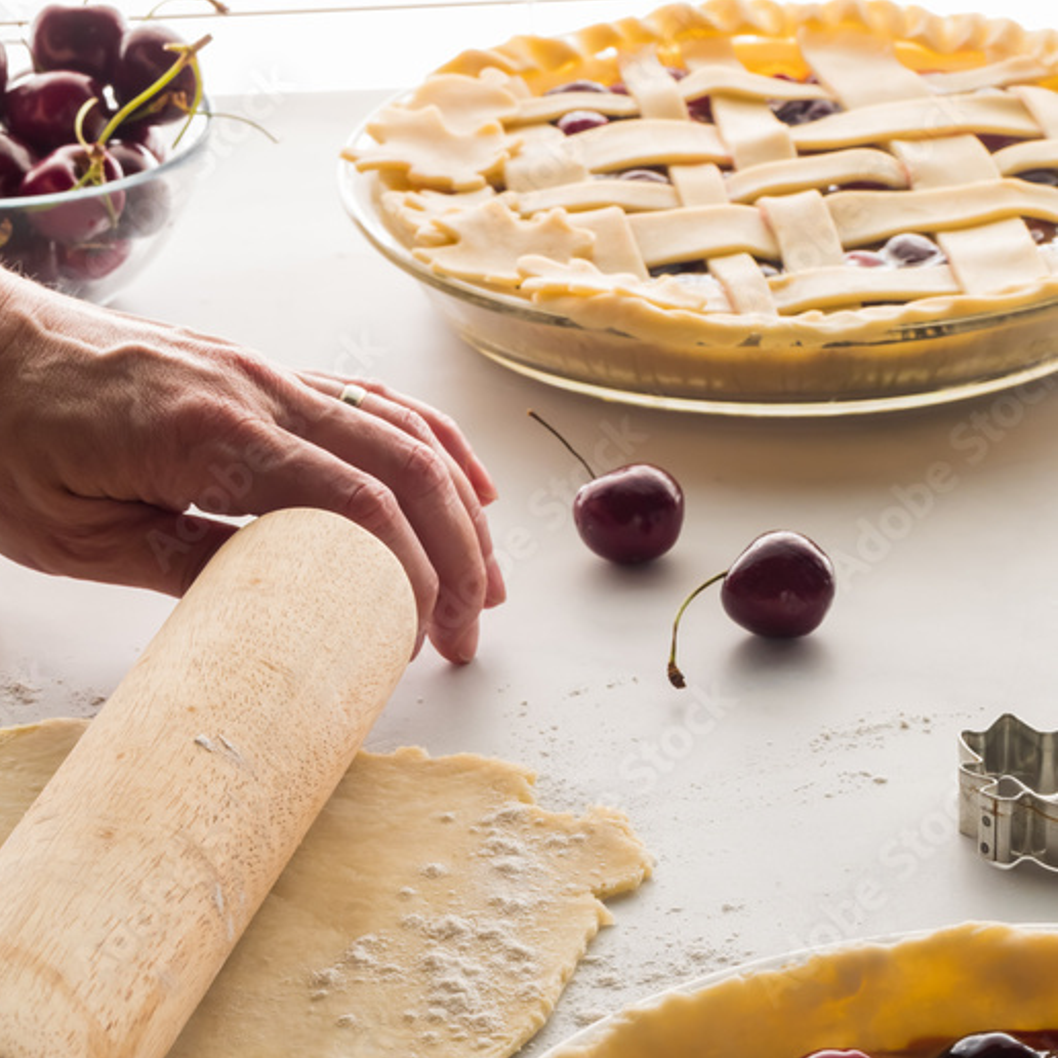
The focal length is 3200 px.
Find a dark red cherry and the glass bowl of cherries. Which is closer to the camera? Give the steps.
Dark red cherry: at (769, 591), depth ≈ 86.7 cm
Glass bowl of cherries: at (37, 136), depth ≈ 103.8 cm
Depths: 86.7 < 103.8
Closer: dark red cherry
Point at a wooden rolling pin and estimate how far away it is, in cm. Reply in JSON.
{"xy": [156, 843], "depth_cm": 72.5}
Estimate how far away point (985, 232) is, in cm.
99.5
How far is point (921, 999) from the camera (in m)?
0.68
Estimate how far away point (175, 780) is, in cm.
74.0
